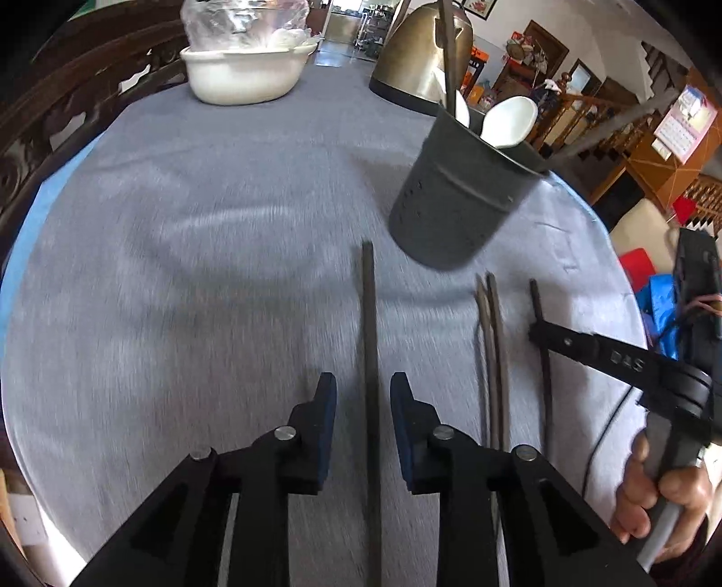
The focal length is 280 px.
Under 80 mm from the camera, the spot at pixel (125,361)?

no

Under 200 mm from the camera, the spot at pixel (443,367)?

yes

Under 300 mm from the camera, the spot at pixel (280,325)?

yes

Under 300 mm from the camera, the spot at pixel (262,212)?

yes

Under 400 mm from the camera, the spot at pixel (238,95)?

yes

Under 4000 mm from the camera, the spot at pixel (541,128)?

yes

